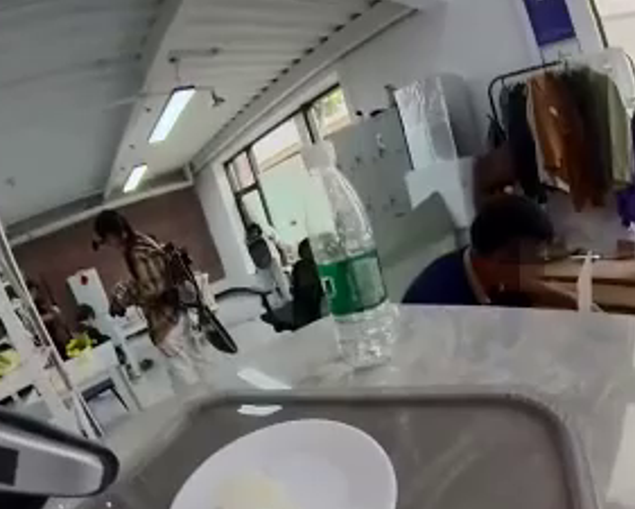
[INFO] pixel [281, 123] minus pixel [552, 130] depth: 2.8 metres
[INFO] depth of pixel [229, 82]: 3.9 metres
[INFO] Distance (pixel [64, 372], pixel [134, 449]): 1.5 metres
[INFO] farther object (pixel [64, 372] | pixel [134, 449]): Pixel [64, 372]
[INFO] range to pixel [547, 322]: 0.3 metres
[INFO] pixel [91, 265] depth: 4.7 metres
[INFO] pixel [281, 123] ↔ pixel [547, 322] distance: 4.9 metres
